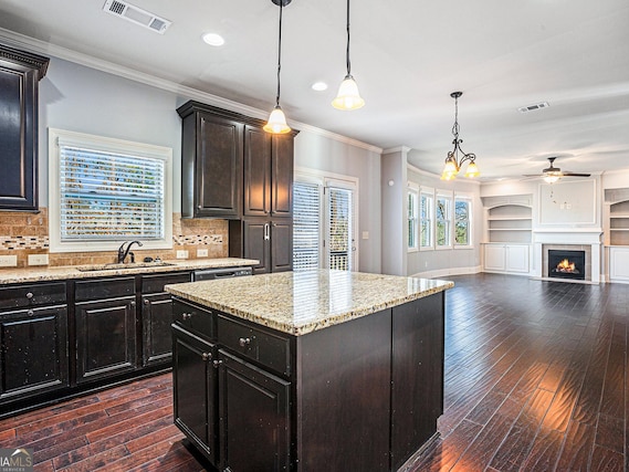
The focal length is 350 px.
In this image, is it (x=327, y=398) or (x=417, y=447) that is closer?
(x=327, y=398)

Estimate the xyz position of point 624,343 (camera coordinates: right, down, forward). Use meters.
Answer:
(3.52, 1.22, 3.96)

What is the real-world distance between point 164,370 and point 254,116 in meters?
3.18

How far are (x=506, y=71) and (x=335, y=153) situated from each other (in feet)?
9.02

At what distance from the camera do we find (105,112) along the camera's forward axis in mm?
3336

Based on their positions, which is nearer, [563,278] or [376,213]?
[376,213]

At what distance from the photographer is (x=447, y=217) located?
1005 centimetres

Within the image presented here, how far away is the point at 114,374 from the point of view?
286 cm

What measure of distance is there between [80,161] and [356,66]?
8.95ft

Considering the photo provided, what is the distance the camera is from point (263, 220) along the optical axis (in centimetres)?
425

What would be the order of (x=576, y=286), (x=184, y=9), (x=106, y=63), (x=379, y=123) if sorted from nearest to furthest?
(x=184, y=9) → (x=106, y=63) → (x=379, y=123) → (x=576, y=286)

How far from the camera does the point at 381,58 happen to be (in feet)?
10.6

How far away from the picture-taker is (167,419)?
2388 millimetres

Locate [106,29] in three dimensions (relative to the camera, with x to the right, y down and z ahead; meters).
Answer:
(-1.65, -1.64, 2.79)

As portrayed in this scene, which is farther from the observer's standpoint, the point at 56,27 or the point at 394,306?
the point at 56,27

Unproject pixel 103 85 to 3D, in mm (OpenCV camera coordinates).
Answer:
(-1995, -1421, 3325)

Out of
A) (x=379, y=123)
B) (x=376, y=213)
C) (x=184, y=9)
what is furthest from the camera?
(x=376, y=213)

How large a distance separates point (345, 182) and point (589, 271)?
734 cm

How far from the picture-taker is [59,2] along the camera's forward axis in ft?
8.14

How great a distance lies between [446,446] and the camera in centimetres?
209

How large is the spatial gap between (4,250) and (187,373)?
6.96 feet

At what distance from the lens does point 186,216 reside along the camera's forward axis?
378 cm

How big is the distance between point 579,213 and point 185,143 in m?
9.82
